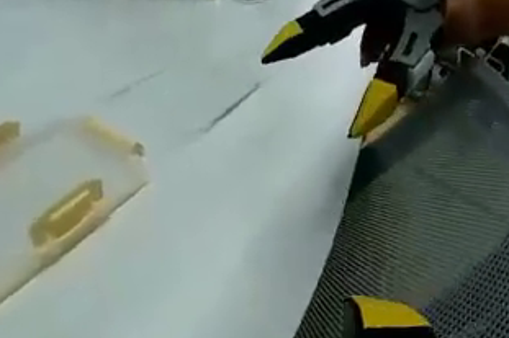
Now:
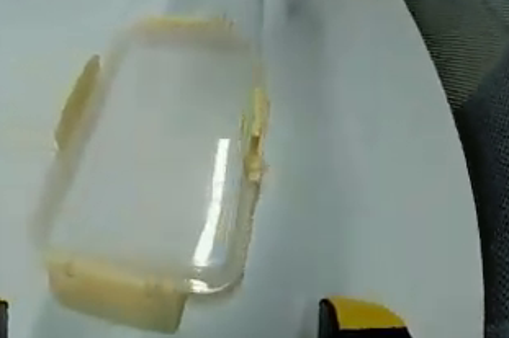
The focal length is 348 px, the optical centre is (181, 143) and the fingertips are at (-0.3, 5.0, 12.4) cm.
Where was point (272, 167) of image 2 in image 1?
[73, 255]
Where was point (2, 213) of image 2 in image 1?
out of view
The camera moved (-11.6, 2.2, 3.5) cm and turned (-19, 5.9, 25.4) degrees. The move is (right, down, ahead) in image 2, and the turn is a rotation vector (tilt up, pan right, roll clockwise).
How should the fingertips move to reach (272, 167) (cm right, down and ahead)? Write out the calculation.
Same point in image 1: (73, 255)
Lens distortion: large, but it has little effect on this depth
With the camera's turn undone = (73, 255) rotated by (19, -5.9, -25.4) degrees = (75, 182)
Shift in x = 75 - 272 = -197 px
Pixels from centre = 75 - 181 = -106 px
Depth = (focal length × move right - pixels from centre × move ahead) / shift = (348 × (-11.6) - (-106) × 3.5) / (-197) = (-4036.8 - (-371)) / (-197) = -3665.8 / (-197) = 18.6 cm
Right of the camera = (x - centre x) × depth / focal length = (272 - 181) × 18.6 / 348 = 4.9 cm
Down from the camera = (y - centre y) × depth / focal length = (167 - 143) × 18.6 / 348 = 1.3 cm
From the fingertips = (right, down, depth) - fingertips = (4.9, 1.3, 18.6) - (-0.3, 5.0, 12.4) = (5.2, -3.7, 6.2) cm
Is that point where the fingertips would close? no
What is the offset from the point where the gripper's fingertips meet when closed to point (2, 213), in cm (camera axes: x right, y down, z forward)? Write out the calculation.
Same point in image 1: out of view, so can't triangulate
Depth ≈ 17.8 cm
Right of the camera ≈ -10.3 cm
Down from the camera ≈ 4.0 cm
From the fingertips = (right, down, depth) - fingertips = (-10.3, 4.0, 17.8) - (-0.3, 5.0, 12.4) = (-10.0, -1.0, 5.4) cm
Is that point where the fingertips would close? no
